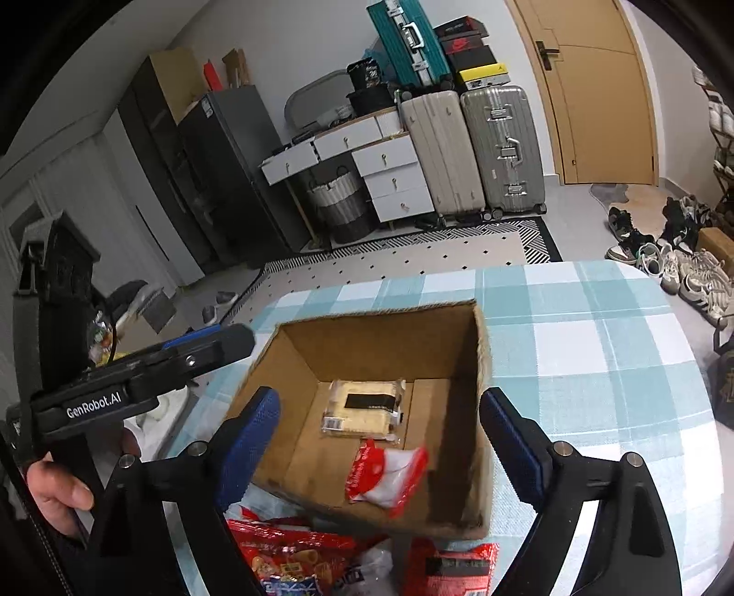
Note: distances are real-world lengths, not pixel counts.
Query: What's the length of the vector from the spot at pixel (434, 138) to the spot at pixel (383, 128)?
Result: 0.35 meters
Query: Tell me the distance from the viewpoint to the spot at pixel (434, 138).
Result: 1.55 meters
Query: Let me check the distance from the spot at pixel (574, 221) to the spot at pixel (236, 216).
Result: 2.73 meters
Query: What distance separates the spot at pixel (322, 389) from the camera?
Result: 0.35 meters
